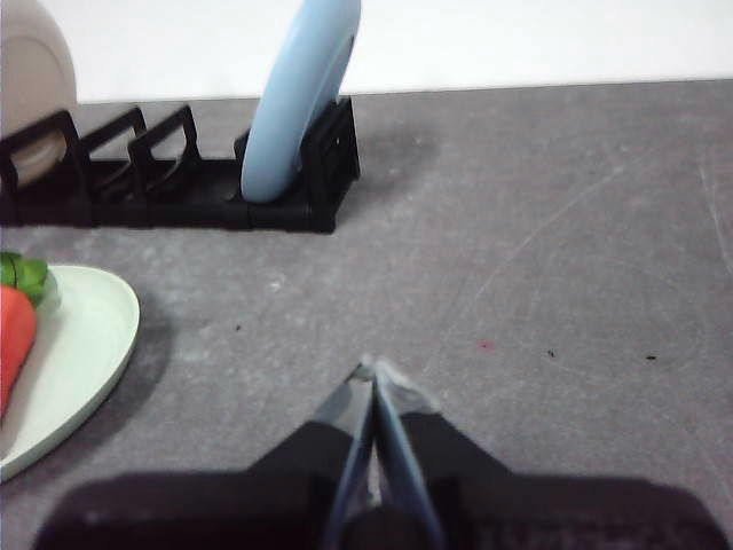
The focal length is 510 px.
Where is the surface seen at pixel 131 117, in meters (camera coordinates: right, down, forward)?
(-0.242, -0.155, 0.514)

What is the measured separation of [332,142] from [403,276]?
0.462 feet

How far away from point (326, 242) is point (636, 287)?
0.225 meters

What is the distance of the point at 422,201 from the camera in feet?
1.516

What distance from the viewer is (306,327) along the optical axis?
0.332m

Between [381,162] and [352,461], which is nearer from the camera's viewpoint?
[352,461]

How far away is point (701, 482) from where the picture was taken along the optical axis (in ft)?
0.728

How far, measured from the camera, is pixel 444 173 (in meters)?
0.504

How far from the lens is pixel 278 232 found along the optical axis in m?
0.438

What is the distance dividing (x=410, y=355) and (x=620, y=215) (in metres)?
0.220

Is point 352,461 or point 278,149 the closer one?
point 352,461

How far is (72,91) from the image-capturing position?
52.4 centimetres

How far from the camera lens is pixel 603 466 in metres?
0.232

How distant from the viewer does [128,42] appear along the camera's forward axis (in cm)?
74.7

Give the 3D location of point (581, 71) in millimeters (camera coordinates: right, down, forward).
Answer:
(270, -265, 682)

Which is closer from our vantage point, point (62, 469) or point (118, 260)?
point (62, 469)

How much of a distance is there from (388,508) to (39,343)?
333 millimetres
